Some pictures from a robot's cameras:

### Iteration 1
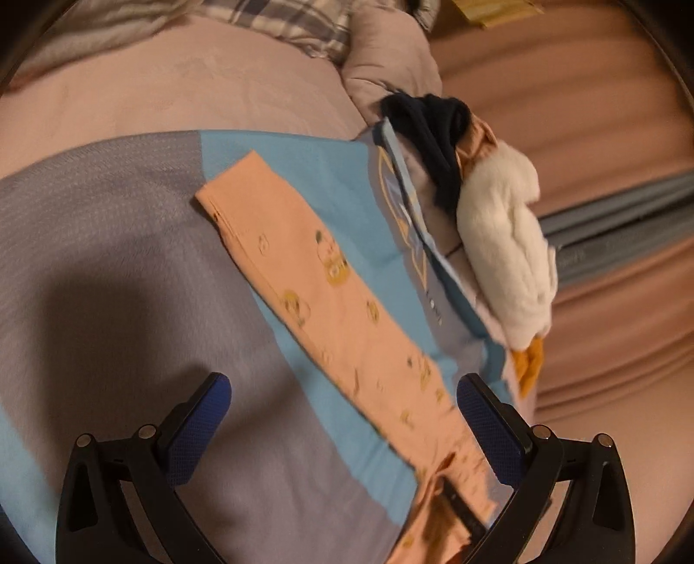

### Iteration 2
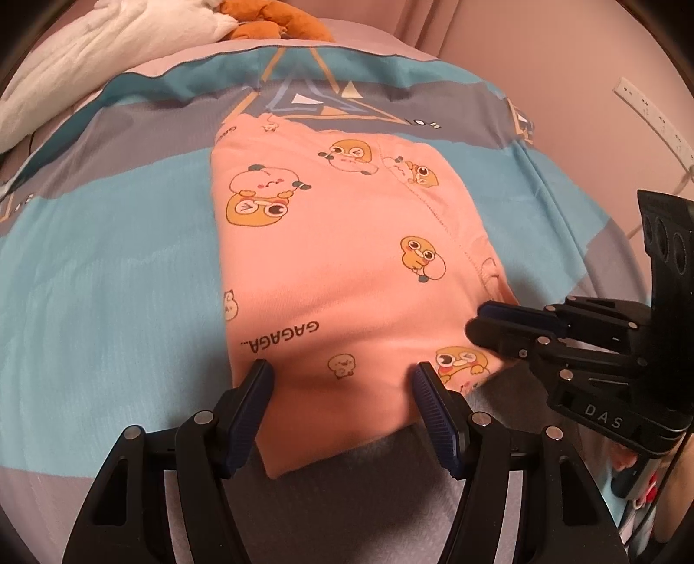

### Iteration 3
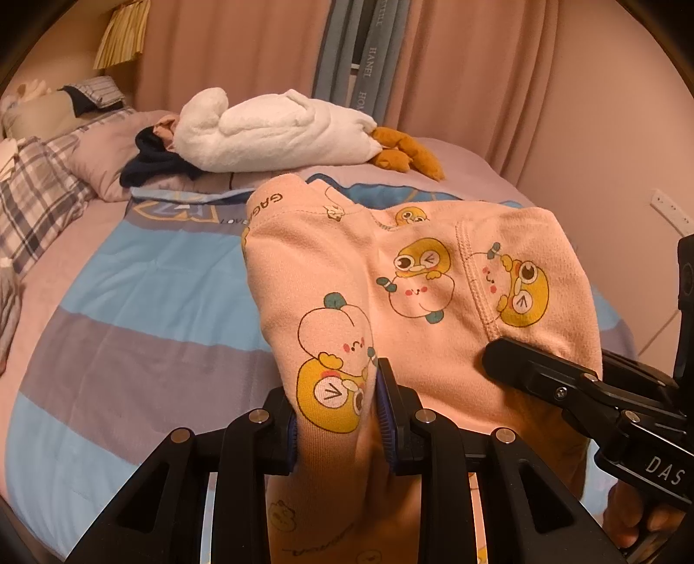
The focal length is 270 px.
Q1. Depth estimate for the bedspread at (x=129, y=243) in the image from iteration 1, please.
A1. Approx. 9.5 centimeters

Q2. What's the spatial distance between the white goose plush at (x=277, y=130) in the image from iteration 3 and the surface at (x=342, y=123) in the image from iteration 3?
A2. Approx. 18.3 centimeters

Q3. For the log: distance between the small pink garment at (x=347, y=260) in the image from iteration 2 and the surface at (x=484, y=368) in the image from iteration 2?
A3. Approx. 9.2 centimeters

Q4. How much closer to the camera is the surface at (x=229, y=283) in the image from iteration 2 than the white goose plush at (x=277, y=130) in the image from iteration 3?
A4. 35.6 centimeters

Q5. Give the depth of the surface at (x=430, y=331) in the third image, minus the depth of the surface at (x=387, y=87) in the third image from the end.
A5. -27.1 centimeters

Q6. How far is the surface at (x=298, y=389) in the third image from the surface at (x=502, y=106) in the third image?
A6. Approx. 160.1 centimeters

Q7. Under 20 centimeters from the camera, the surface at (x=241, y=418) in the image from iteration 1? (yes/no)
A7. Yes

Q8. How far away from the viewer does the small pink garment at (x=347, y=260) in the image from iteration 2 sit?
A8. Approx. 12.2 centimeters

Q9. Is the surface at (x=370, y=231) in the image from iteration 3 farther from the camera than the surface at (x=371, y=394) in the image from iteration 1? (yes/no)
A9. No

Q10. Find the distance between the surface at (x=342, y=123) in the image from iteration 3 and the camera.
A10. Approx. 56.3 centimeters

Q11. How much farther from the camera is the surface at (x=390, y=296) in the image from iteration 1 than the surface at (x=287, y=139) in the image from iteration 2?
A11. 12.4 centimeters

